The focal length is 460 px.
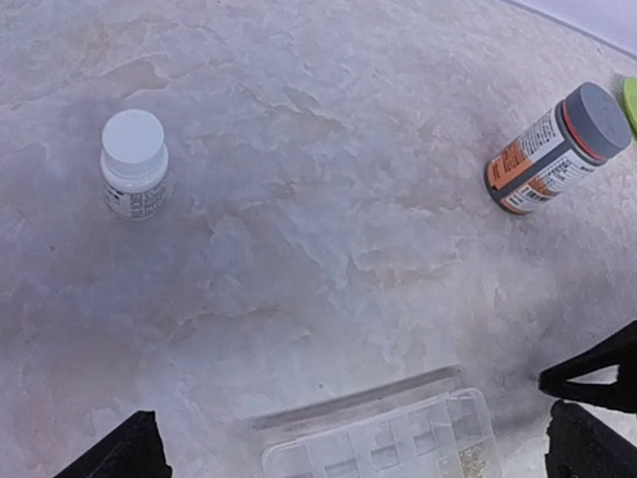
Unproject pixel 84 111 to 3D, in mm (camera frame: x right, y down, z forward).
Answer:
(-142, -74, 243)

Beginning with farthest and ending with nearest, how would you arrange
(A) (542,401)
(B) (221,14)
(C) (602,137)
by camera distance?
(B) (221,14), (A) (542,401), (C) (602,137)

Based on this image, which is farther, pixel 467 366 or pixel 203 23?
pixel 203 23

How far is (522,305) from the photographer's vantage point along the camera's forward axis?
30.1cm

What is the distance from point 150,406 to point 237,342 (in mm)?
55

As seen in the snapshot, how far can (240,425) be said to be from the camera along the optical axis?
0.703ft

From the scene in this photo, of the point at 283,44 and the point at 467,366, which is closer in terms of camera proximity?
the point at 467,366

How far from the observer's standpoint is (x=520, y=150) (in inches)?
11.52

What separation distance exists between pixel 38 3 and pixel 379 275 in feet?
1.003

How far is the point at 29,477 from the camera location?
0.168 meters

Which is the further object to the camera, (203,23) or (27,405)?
(203,23)

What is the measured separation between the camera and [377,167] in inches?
11.84

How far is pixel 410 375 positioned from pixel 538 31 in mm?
441

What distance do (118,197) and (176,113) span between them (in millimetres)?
81

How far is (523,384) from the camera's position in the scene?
0.910ft

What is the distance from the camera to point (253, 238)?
0.253m

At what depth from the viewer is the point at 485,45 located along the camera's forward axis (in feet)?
1.328

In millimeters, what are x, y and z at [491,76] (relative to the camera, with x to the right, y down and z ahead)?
(161, -151, 388)

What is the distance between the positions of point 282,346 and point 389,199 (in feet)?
0.394

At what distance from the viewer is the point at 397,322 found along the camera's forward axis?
0.866 feet

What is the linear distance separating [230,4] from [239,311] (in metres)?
0.229

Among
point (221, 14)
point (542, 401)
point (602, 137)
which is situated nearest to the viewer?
point (602, 137)

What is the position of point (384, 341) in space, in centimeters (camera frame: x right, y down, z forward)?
(3.7, 5.9, 25.7)
